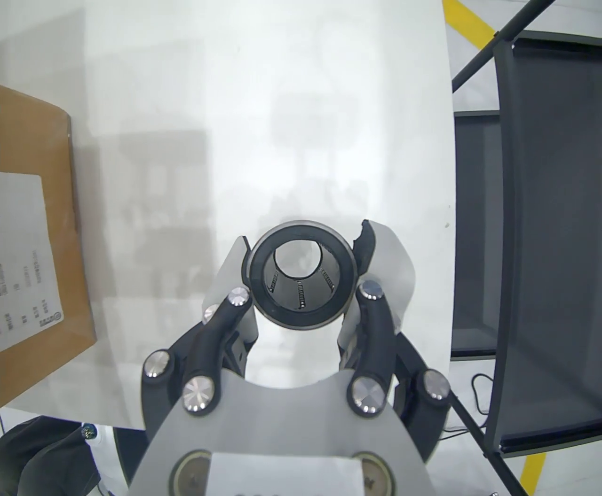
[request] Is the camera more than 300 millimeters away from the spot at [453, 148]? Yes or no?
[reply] No
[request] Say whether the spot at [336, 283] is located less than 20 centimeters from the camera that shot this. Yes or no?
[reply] Yes
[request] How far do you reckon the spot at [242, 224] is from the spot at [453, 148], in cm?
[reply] About 19 centimeters
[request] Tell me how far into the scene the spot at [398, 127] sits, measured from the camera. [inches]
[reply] About 7 inches
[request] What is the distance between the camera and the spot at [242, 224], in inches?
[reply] About 8 inches
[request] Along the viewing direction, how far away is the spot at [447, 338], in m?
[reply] About 0.19 meters
